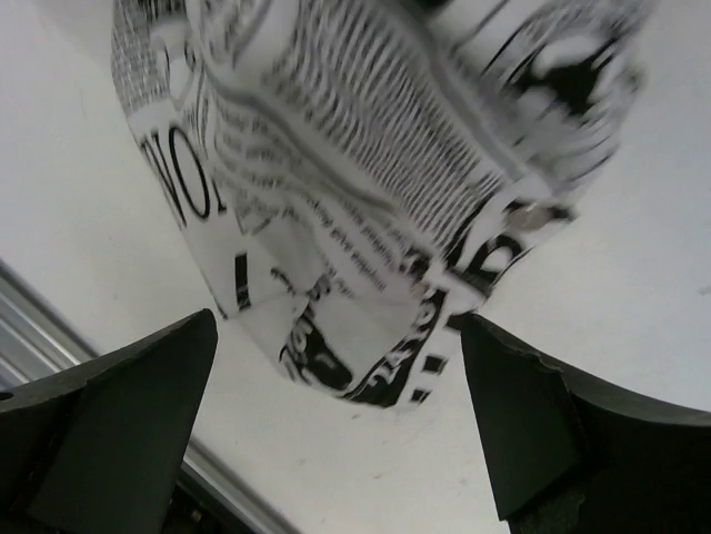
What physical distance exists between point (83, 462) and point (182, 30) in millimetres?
187

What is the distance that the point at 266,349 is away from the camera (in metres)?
0.261

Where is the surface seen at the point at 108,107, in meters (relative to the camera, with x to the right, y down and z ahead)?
(-0.125, -0.084, 0.216)

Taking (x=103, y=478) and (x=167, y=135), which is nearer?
(x=103, y=478)

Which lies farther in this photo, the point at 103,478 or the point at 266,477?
the point at 266,477

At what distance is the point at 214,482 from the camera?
1.034 feet

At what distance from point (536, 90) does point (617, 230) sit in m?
0.077

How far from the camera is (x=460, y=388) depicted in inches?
9.92

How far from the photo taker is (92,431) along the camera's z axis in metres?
0.080

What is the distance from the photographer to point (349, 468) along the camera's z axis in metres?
0.289

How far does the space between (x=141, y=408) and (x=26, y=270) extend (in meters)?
0.229

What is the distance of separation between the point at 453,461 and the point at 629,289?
0.477 feet

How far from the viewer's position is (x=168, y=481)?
4.43 inches

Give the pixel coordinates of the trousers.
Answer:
(367,177)

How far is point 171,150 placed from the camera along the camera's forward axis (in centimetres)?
21.9

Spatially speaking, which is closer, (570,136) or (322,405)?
(570,136)

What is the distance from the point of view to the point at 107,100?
0.215m

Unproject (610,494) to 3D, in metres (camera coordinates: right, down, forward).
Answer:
(0.038, 0.033, 0.064)
